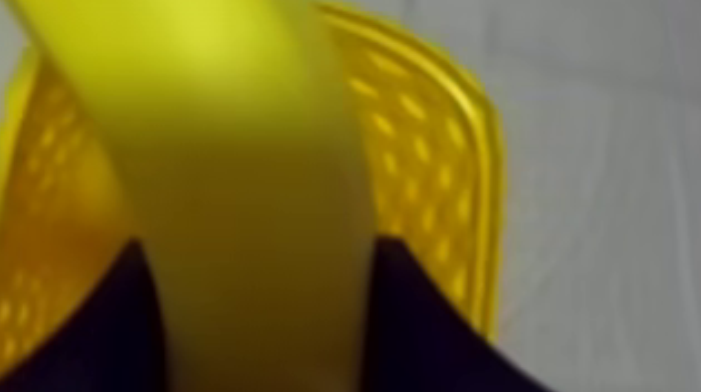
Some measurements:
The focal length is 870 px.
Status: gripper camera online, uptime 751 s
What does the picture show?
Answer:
A blurry, curved yellow object is held close to the camera between dark gripper fingers, above a yellow perforated basket on a pale grey surface.
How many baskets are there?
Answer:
One basket
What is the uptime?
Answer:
The uptime is 751 s.
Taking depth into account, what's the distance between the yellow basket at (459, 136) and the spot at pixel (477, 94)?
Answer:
about 2cm
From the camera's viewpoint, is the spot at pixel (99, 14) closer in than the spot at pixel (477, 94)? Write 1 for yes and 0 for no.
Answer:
1
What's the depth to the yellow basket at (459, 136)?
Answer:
about 33cm
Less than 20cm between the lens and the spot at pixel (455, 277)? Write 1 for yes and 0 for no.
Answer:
0
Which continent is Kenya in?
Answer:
Kenya is in Africa.
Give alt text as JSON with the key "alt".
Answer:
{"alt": "Close-up of a blurry yellow object in front of a yellow basket on a light grey surface"}
